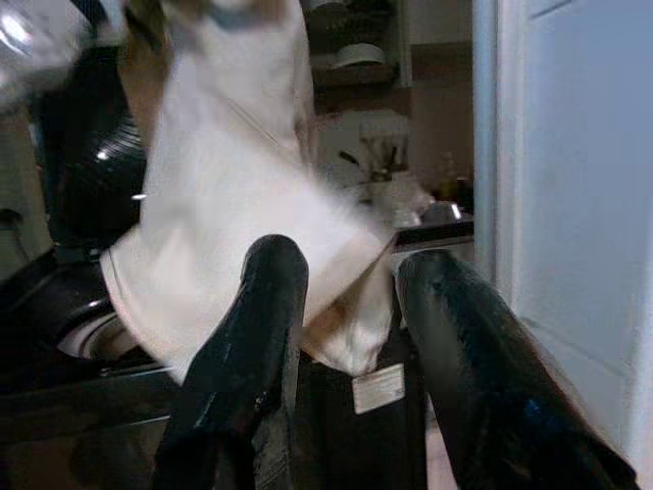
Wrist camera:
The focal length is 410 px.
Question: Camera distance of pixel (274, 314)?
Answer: 3 in

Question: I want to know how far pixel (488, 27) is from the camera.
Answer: 16 in

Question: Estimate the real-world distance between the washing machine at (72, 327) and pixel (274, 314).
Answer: 25 in

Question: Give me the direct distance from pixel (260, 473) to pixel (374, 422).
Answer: 19 in

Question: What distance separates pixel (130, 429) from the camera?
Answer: 17 in

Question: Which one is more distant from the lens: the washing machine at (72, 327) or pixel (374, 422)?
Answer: the washing machine at (72, 327)

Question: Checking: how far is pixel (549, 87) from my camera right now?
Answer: 13 in

